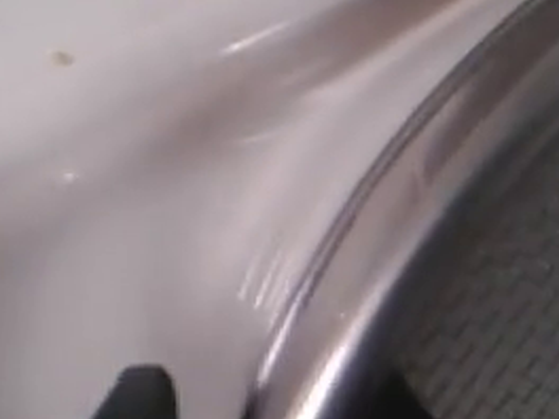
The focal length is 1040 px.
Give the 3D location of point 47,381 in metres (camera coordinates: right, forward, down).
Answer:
(-0.030, 0.135, 0.022)

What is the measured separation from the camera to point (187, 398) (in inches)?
5.35

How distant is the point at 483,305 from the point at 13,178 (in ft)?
0.191

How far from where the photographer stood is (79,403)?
136mm

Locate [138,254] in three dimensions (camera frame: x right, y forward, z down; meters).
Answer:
(-0.018, 0.132, 0.006)

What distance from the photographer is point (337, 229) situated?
0.426 feet

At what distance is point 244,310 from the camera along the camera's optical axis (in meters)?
0.134

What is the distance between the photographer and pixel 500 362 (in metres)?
0.120

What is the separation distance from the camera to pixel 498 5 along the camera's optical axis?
5.11 inches

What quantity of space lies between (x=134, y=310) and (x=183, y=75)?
0.031m

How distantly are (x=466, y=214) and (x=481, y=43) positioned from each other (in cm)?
2.6

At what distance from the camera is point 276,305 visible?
0.438 ft

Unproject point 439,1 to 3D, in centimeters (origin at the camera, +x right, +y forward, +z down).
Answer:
(2.0, 12.9, -2.6)

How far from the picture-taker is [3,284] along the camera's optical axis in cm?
13.1

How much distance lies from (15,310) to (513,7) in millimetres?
73

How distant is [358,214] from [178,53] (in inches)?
1.16

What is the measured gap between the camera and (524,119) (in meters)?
0.115
